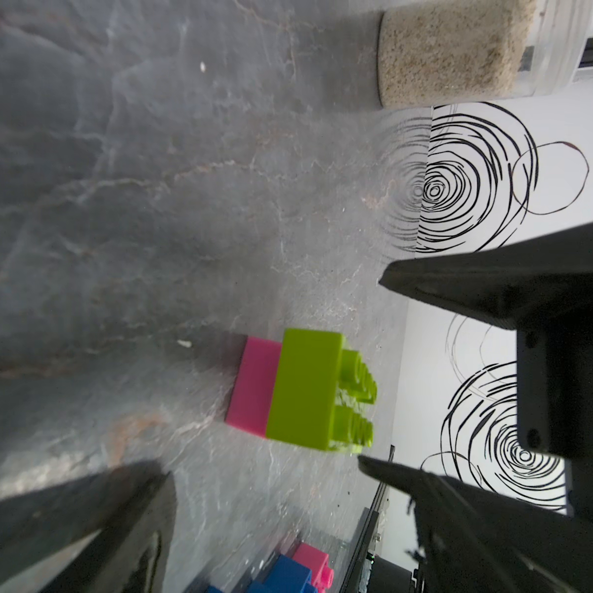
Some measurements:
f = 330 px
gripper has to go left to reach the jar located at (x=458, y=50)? No.
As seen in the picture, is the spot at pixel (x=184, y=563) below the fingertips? Yes.
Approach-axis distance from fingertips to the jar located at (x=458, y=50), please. 0.203 m.
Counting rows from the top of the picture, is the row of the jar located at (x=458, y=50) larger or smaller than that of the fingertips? Smaller.
